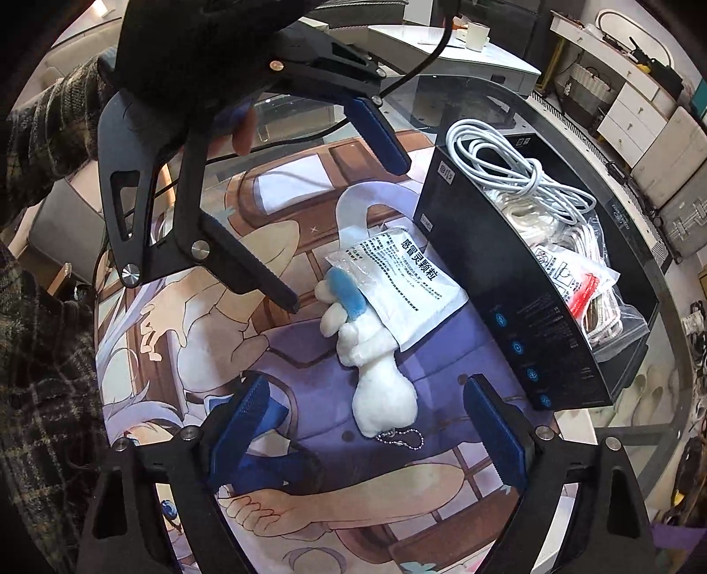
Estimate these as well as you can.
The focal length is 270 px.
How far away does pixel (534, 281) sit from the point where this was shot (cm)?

approx. 11.6 centimeters

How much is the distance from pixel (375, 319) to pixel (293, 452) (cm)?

approx. 9.8 centimeters

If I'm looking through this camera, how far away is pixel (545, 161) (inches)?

approx. 6.4 inches

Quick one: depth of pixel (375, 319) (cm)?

approx. 15.0 centimeters

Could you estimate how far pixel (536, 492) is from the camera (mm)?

approx. 45 millimeters

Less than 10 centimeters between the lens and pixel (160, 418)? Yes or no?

no

